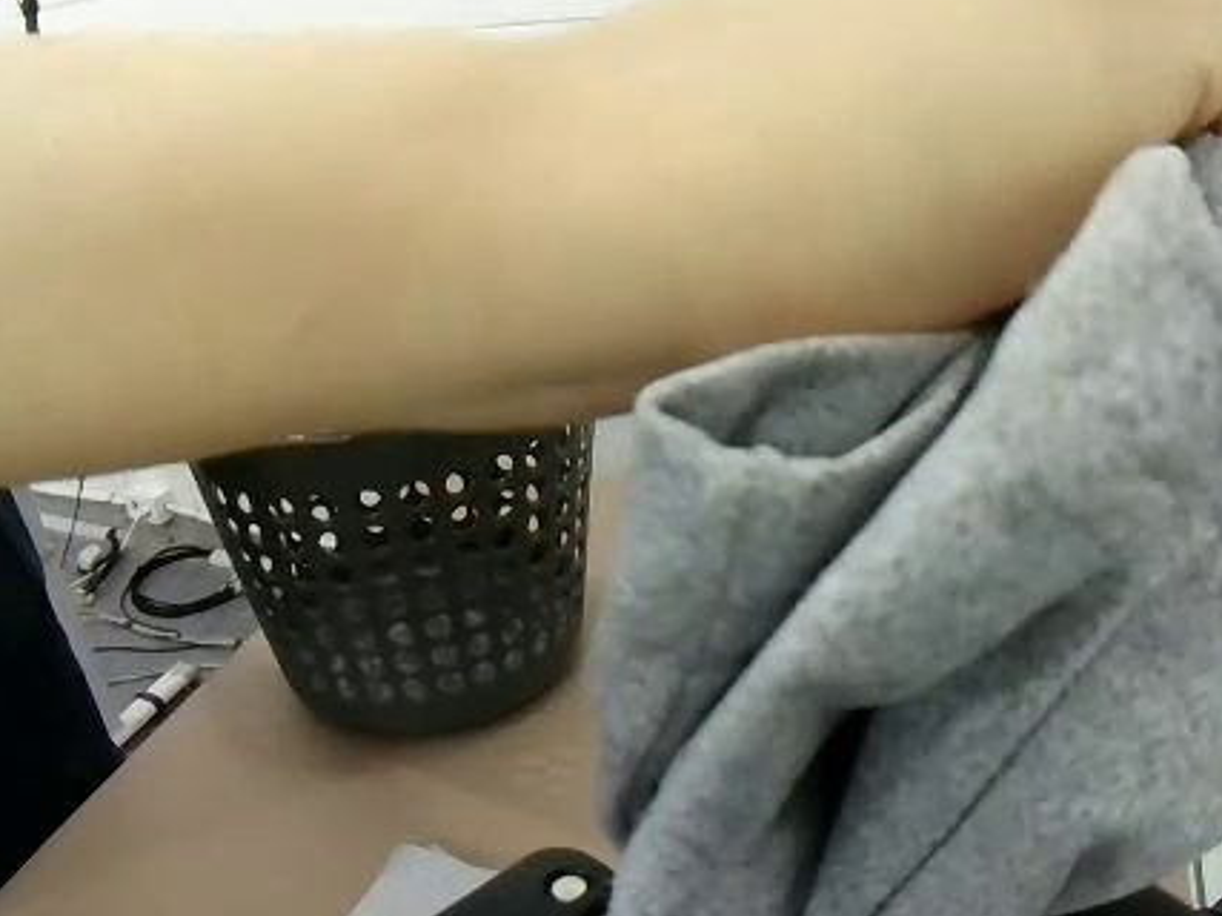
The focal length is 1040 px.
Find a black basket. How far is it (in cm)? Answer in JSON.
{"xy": [410, 568], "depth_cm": 50.8}
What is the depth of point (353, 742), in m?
0.56
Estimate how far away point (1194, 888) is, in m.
0.55
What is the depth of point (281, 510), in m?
0.49
